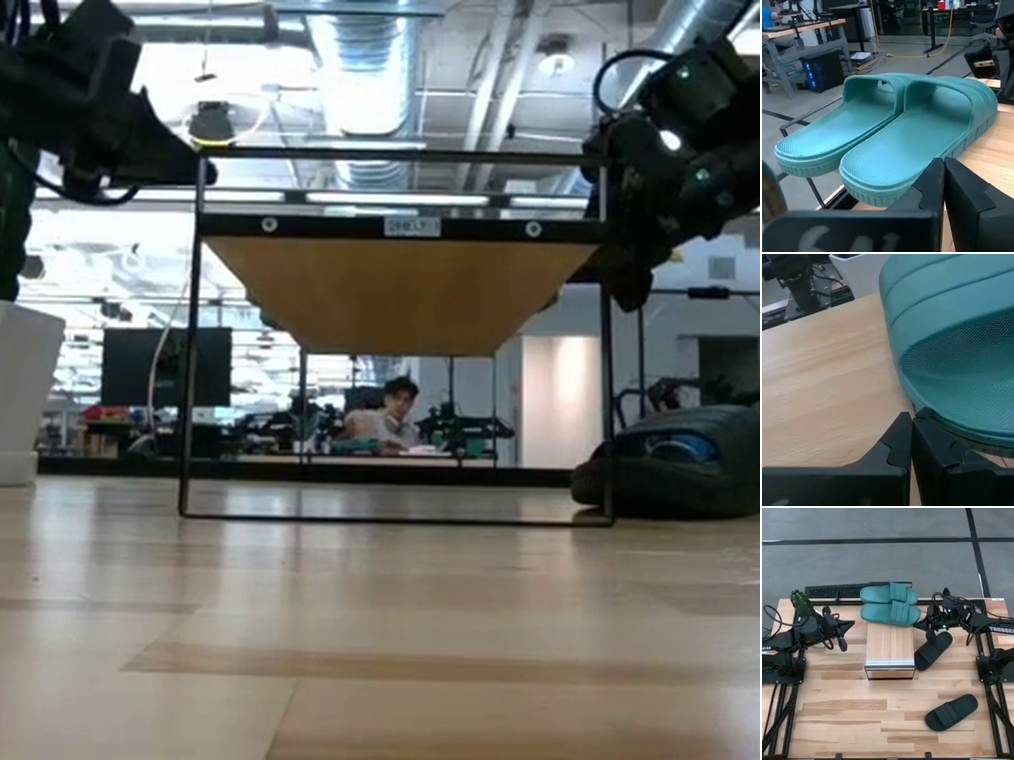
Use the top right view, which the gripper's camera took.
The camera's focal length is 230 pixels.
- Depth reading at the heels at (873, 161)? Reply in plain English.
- The heels at (873, 161) sit 0.22 metres from the camera.
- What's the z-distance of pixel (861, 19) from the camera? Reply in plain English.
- Pixel (861, 19) is at a depth of 4.11 metres.
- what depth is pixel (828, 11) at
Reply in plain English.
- Pixel (828, 11) has a depth from the camera of 3.72 metres.
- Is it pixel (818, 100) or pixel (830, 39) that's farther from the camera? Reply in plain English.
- Out of pixel (818, 100) and pixel (830, 39), the one further from the camera is pixel (830, 39).
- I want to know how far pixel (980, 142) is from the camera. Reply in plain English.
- The estimated depth of pixel (980, 142) from the camera is 0.27 metres.
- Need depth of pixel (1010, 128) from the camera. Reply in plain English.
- Judging by eye, pixel (1010, 128) is 0.28 metres from the camera.
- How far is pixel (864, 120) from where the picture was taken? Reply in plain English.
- Looking through the camera, pixel (864, 120) is about 0.29 metres away.
